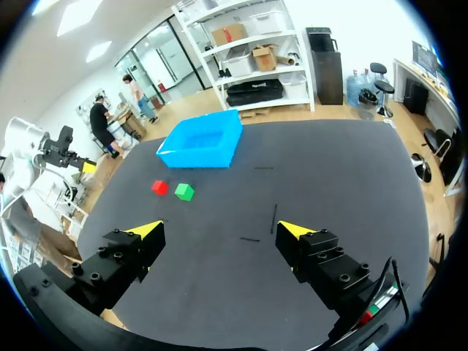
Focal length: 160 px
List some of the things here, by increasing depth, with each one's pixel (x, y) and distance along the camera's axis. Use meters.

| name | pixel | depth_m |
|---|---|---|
| green cube | [183, 191] | 0.351 |
| red cube | [161, 188] | 0.405 |
| blue plastic bin | [209, 140] | 0.496 |
| cardboard box | [265, 56] | 1.180 |
| white metal shelf | [281, 69] | 1.262 |
| clear plastic storage box | [239, 61] | 1.299 |
| clear plastic storage box | [295, 85] | 1.405 |
| white metal shelf | [284, 101] | 1.597 |
| black case | [256, 91] | 1.672 |

